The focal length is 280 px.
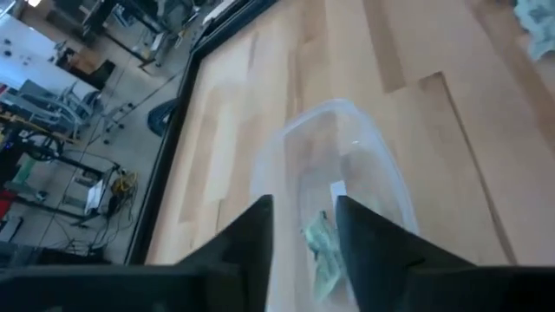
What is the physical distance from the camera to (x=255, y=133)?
312 mm

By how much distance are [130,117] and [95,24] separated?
1.066 meters

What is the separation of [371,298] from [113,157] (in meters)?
3.588

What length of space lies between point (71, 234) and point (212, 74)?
292.7cm

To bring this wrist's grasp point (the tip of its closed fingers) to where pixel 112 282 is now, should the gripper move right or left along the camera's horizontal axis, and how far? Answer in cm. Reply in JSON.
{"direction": "left", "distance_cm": 3.1}

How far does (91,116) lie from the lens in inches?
133.83

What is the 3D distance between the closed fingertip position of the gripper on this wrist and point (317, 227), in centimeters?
10.0

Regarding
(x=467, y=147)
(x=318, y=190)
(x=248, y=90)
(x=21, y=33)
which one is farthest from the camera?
(x=21, y=33)

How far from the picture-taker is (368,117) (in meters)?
0.225

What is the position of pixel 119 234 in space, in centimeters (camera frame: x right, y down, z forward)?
(-133.1, 61.7, 230.7)

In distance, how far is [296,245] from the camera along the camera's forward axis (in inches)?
8.43

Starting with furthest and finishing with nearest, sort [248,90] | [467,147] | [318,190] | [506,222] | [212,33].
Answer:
[212,33]
[248,90]
[318,190]
[467,147]
[506,222]

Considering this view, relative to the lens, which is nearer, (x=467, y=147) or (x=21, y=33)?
(x=467, y=147)

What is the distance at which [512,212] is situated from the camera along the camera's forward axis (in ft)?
0.463

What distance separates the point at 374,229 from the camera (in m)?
0.076

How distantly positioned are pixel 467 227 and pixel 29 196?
11.081 ft

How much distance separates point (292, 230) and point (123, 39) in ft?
14.176

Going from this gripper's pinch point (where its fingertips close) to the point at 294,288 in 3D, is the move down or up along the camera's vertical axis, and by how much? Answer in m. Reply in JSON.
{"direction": "down", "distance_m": 0.072}

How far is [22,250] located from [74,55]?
2618 millimetres

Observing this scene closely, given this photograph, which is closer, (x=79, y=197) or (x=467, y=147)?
(x=467, y=147)

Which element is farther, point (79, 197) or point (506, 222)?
point (79, 197)

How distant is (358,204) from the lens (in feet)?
0.316

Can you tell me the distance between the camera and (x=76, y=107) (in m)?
3.337

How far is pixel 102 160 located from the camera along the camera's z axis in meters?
3.050

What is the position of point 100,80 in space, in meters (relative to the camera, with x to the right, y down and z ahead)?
(-2.333, -1.035, 3.610)

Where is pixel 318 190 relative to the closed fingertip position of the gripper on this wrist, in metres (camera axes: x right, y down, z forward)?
(0.020, 0.005, 0.114)

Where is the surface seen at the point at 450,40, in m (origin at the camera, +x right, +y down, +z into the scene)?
(0.127, -0.089, 0.208)
